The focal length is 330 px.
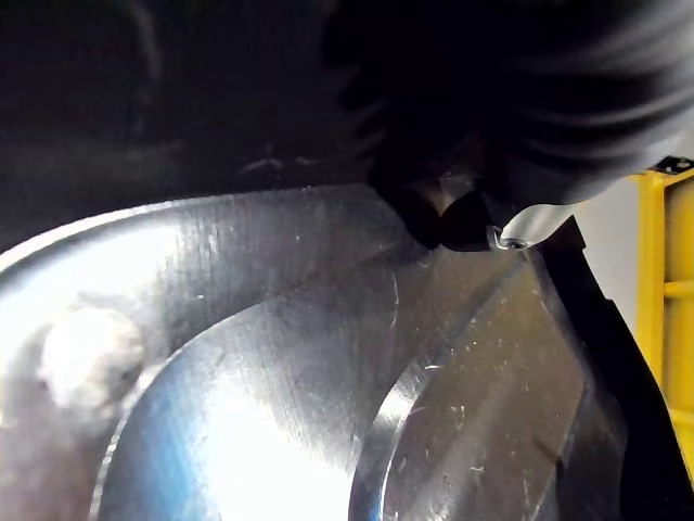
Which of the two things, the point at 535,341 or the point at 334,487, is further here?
the point at 535,341

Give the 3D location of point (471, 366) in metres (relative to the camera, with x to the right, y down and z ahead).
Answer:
(0.039, 0.032, 0.110)

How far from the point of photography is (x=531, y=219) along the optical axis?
0.076 meters

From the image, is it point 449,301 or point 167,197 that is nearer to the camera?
point 167,197

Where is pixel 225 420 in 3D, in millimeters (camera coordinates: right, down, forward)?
(-27, 31, 69)

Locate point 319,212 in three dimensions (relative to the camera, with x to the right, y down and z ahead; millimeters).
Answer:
(-8, -14, 80)

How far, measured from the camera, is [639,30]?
1.47 inches

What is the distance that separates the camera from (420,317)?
99mm

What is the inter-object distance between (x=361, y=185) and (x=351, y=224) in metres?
0.011

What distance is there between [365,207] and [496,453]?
0.307 feet

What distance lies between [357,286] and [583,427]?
13.5 cm

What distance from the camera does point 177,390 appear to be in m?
0.065

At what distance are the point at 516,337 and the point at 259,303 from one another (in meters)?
0.099

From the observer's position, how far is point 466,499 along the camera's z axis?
10.2cm

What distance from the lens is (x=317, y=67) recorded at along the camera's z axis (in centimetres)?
5.5

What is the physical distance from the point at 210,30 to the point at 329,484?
9.1 centimetres

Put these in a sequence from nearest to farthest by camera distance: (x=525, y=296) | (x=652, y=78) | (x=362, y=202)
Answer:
(x=652, y=78) < (x=362, y=202) < (x=525, y=296)

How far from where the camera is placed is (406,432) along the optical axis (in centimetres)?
9.2

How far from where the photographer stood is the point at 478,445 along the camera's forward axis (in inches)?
4.24

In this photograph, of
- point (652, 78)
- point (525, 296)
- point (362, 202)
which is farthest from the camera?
point (525, 296)

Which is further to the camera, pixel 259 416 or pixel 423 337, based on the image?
pixel 423 337

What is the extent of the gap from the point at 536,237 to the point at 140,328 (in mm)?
91

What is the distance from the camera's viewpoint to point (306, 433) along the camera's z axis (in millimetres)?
77
